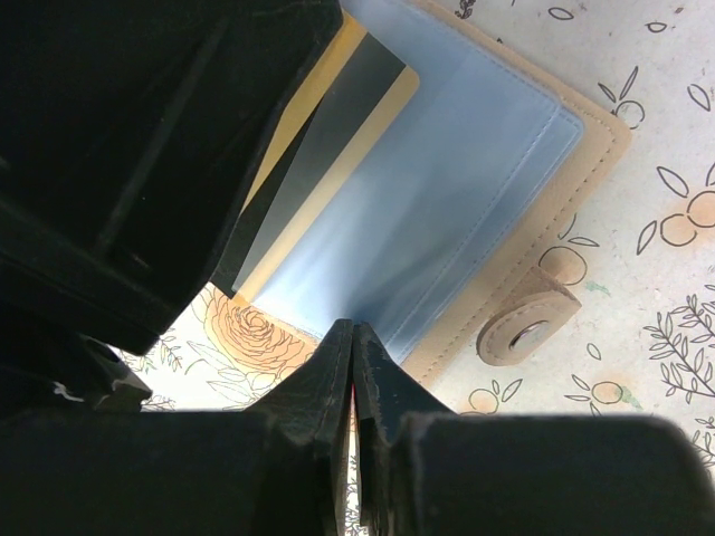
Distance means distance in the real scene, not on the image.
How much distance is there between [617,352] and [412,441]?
5.09 inches

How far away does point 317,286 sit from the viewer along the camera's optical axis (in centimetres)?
14.7

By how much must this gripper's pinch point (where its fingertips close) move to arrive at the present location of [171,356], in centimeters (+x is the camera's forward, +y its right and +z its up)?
(3.2, -6.9, -1.3)

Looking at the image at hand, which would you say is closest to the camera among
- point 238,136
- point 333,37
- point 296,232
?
point 238,136

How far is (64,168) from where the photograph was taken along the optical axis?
7.0cm

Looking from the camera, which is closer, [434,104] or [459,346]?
[434,104]

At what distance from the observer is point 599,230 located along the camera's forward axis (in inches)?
5.07

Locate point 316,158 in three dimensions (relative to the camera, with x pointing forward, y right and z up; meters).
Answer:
(0.131, -0.011, 0.030)

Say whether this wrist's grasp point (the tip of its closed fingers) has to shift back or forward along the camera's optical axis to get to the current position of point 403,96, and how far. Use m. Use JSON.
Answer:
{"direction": "back", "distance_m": 0.029}

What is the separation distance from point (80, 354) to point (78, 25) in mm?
46

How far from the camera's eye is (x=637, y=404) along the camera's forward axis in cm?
14.3

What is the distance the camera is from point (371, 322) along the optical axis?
14.8 centimetres

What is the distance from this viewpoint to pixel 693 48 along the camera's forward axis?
0.362ft

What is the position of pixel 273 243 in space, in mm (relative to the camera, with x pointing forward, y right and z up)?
(143, -25, 7)

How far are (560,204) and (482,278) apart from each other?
2.8cm

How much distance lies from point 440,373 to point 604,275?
57mm

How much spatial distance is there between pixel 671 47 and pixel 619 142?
0.075 ft

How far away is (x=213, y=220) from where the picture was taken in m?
0.091

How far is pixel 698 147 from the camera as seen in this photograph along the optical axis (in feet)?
0.384

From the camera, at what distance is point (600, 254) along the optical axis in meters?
0.131

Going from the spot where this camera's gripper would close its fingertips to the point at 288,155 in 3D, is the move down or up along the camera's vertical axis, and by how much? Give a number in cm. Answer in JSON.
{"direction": "up", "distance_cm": 5.1}

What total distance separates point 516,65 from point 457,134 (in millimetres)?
22

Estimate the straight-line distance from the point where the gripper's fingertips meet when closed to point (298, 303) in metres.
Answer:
0.019

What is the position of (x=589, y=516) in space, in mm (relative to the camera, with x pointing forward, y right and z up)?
(29, 14, -15)

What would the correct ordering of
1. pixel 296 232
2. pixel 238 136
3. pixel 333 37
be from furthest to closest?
pixel 296 232, pixel 333 37, pixel 238 136

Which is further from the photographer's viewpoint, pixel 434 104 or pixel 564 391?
pixel 564 391
